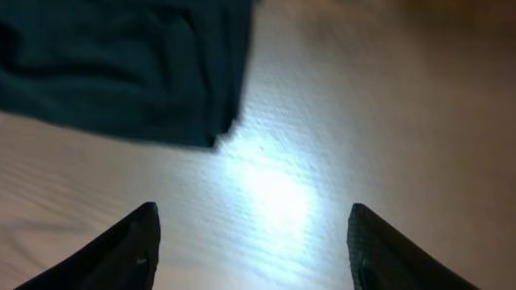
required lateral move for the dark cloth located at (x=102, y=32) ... left
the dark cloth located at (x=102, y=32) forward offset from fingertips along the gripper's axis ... 12 centimeters
